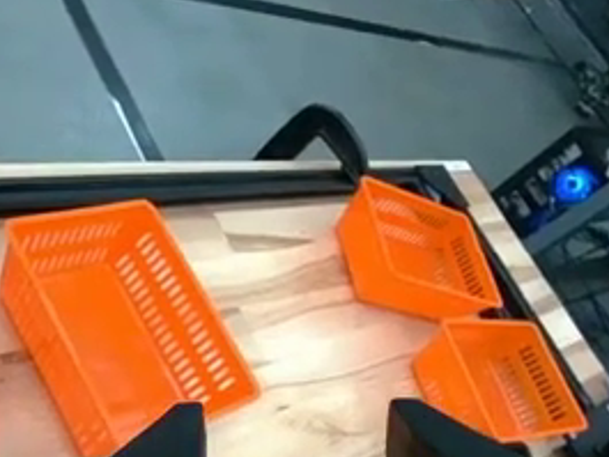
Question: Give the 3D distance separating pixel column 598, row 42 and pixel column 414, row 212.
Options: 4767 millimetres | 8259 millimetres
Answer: 4767 millimetres

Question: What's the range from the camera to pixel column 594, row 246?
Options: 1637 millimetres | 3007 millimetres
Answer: 3007 millimetres

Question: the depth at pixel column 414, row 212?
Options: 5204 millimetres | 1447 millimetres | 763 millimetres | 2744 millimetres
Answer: 763 millimetres

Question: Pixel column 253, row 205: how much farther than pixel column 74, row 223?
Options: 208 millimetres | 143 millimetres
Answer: 208 millimetres

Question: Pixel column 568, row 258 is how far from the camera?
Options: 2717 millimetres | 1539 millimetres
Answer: 2717 millimetres

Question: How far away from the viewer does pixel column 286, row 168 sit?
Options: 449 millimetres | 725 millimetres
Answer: 725 millimetres

